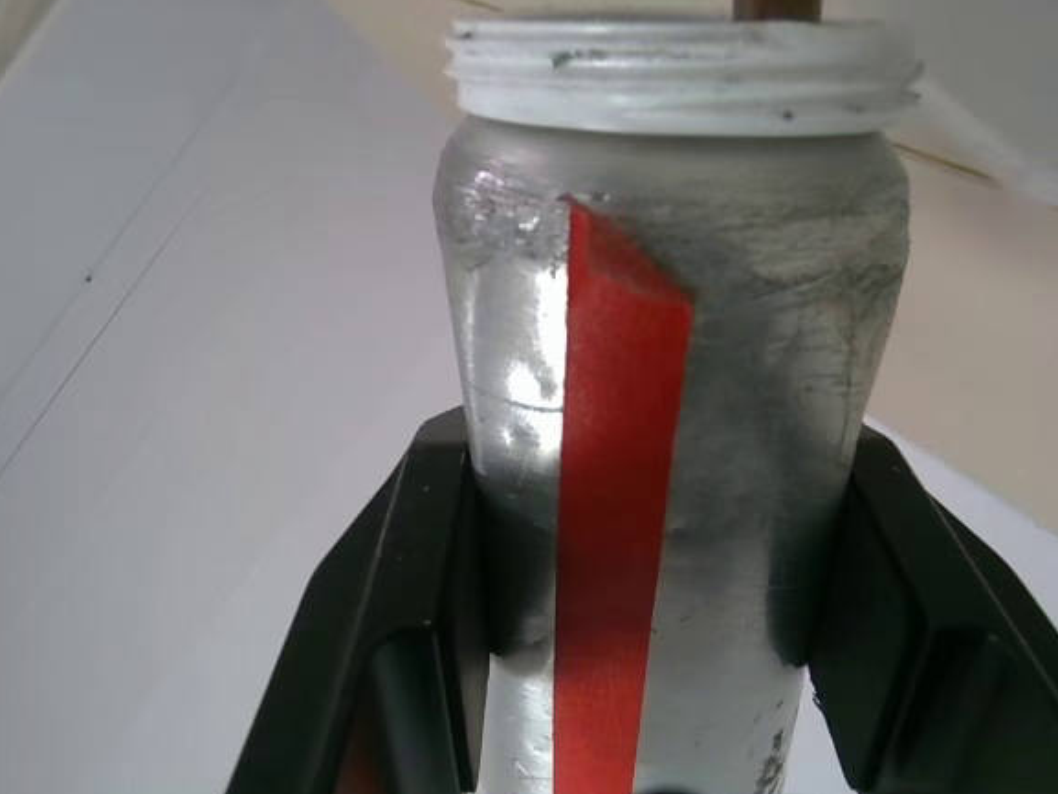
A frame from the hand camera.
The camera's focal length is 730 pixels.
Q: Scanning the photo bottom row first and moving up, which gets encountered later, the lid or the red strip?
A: the lid
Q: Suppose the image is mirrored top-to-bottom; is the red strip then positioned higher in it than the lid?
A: yes
